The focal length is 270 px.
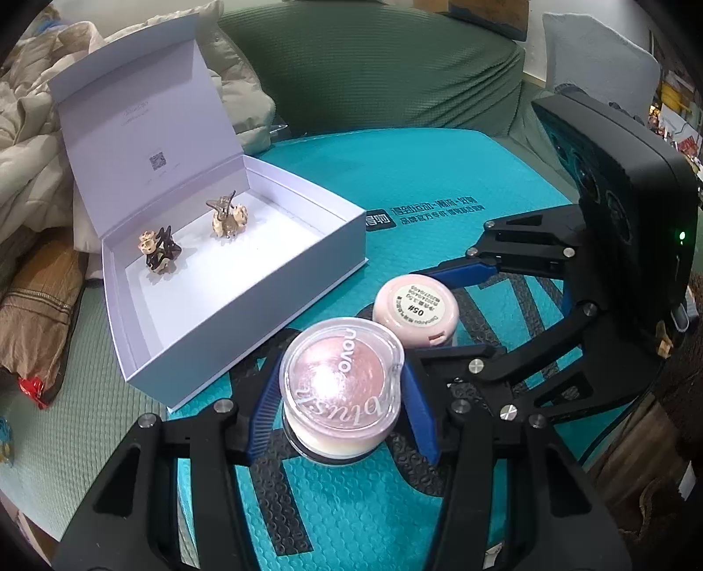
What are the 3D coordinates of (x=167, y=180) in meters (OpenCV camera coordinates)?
(-0.214, -0.124, 0.261)

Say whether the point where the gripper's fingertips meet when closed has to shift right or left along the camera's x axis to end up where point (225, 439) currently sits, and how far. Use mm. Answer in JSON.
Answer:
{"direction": "left", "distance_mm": 33}

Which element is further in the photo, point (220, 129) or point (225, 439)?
point (220, 129)

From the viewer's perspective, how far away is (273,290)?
18.2cm

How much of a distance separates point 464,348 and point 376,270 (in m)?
0.15

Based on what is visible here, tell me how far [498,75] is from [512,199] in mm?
461

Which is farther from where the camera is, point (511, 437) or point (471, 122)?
point (471, 122)

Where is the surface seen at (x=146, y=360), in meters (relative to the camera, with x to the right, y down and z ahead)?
(-0.162, 0.065, 0.172)

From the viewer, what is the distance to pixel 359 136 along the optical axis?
1.579 ft

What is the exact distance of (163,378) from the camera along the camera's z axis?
0.14 metres

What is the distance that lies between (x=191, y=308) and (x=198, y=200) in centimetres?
16.0

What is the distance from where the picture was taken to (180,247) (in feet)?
0.90

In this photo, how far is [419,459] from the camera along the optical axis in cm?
14.7

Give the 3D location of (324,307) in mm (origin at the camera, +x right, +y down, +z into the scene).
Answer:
(-16, 22, 227)

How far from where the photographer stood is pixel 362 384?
97 mm

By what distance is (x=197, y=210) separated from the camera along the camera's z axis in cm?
31.0

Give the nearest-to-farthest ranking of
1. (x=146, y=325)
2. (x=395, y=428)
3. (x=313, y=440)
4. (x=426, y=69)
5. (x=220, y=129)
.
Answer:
(x=313, y=440) → (x=395, y=428) → (x=146, y=325) → (x=220, y=129) → (x=426, y=69)

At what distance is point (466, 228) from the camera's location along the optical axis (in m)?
0.30

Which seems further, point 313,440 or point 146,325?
point 146,325

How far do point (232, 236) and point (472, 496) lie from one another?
30.5 cm

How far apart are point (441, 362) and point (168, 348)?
15.4 centimetres

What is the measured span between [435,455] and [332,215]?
221 millimetres

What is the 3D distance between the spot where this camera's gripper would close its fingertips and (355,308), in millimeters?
98

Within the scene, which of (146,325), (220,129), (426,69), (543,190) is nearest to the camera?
(146,325)

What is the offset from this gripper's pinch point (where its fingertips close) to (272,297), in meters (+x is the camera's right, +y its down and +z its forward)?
(-0.049, -0.024, 0.055)

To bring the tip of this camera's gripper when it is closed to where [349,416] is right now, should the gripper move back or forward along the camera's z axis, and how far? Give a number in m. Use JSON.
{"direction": "back", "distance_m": 0.043}

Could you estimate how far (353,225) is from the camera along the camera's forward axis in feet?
0.69
